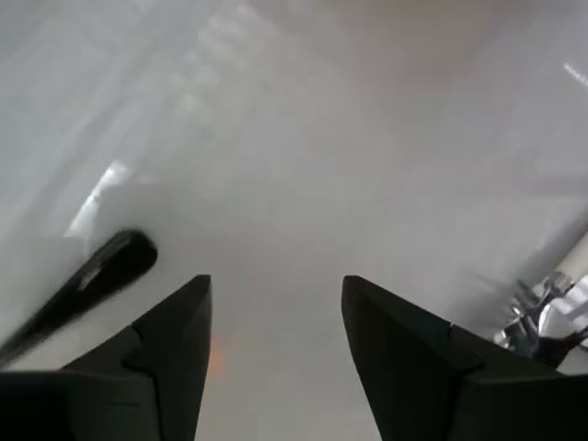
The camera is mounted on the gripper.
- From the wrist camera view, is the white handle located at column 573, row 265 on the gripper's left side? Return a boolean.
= False
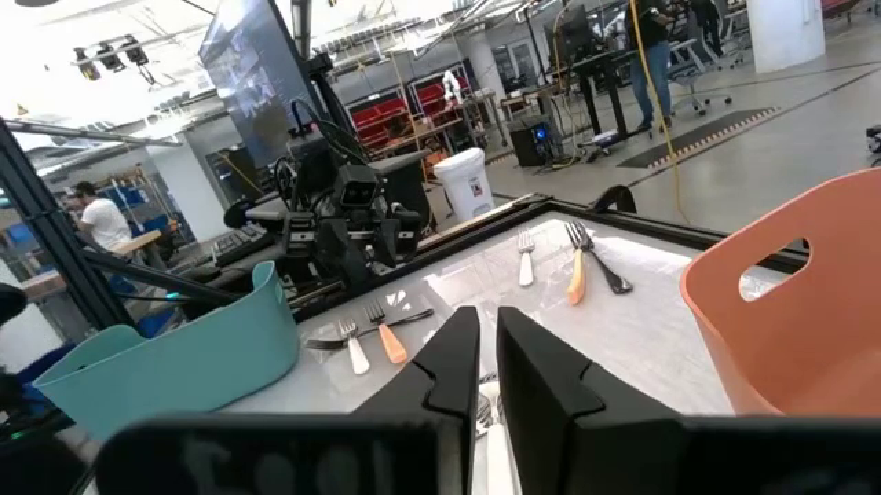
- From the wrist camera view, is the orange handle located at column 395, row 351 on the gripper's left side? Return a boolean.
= True
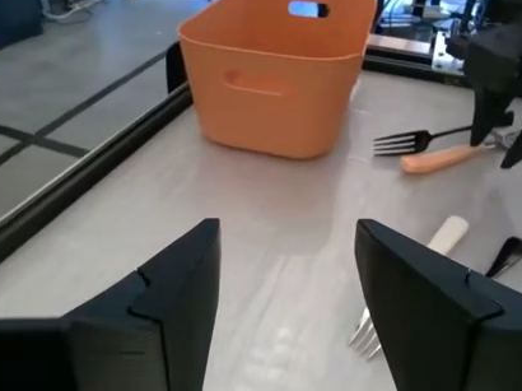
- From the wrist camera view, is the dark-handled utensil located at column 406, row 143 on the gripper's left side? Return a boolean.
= False
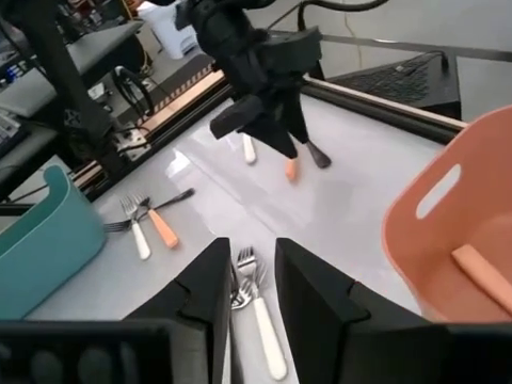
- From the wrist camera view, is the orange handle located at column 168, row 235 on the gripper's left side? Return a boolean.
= True
